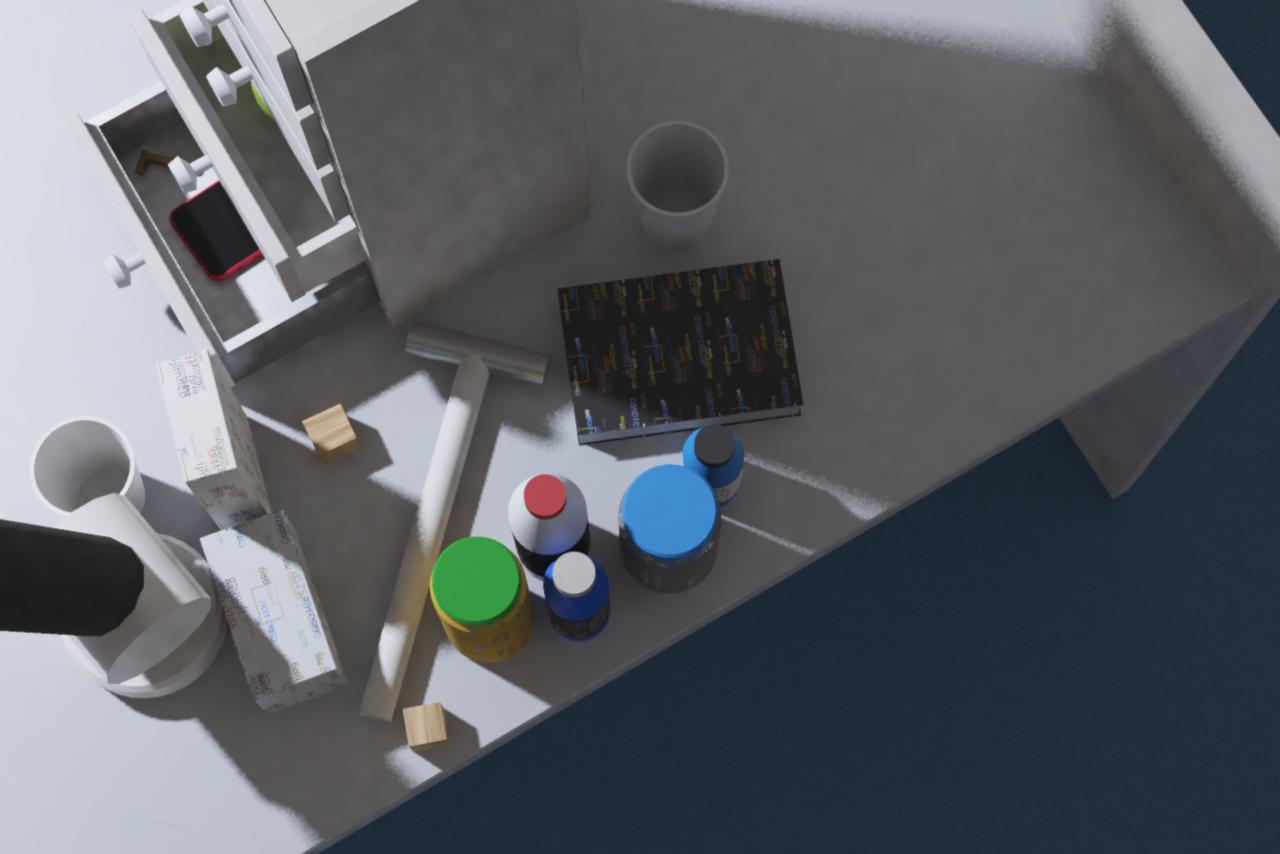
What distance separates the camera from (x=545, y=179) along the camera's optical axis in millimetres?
1814

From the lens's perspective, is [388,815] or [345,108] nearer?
[345,108]

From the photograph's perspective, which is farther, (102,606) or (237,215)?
(237,215)

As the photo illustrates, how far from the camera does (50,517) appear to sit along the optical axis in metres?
1.881

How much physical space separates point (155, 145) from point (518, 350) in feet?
1.114

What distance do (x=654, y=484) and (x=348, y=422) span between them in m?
0.261

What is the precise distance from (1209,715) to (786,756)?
0.432 metres

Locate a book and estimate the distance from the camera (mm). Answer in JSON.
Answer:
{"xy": [680, 352], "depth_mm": 1882}

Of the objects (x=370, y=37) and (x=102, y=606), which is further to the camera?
(x=102, y=606)

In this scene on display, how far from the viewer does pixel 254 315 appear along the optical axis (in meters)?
1.908

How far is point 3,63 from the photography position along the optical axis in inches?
78.00

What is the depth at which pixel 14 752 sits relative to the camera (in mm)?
1834

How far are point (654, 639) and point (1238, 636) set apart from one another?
88.6cm

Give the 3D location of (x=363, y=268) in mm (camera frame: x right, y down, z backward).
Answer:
(-209, -120, -1847)

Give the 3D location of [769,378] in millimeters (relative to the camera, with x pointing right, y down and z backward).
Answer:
(99, -37, -1876)

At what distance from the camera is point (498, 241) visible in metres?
1.877

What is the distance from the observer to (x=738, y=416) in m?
1.883

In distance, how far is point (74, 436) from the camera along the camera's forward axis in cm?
182.3
